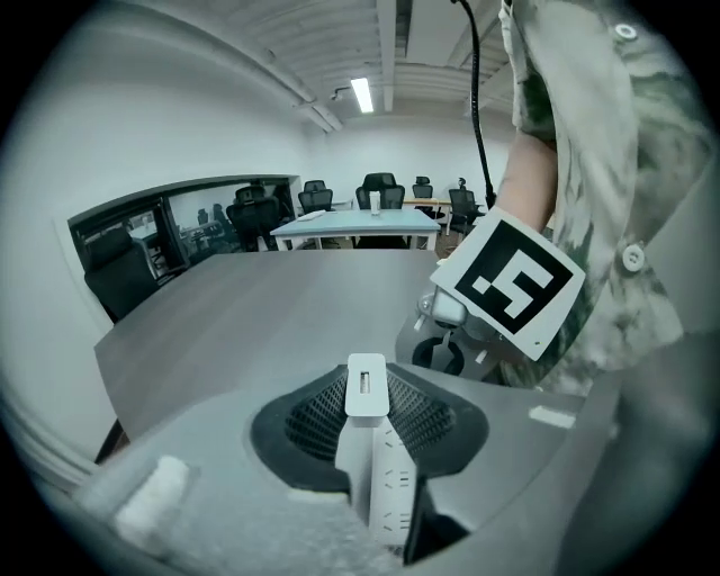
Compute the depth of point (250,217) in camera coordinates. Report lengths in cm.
It's 127.3 cm away.
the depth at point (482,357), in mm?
Its depth is about 122 mm.
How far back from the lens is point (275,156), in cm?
The camera is 206.8 cm from point (275,156).
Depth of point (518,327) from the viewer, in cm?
8.9 cm.
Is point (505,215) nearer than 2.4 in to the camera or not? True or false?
False.
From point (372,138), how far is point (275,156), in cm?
Looks like 201.7 cm.
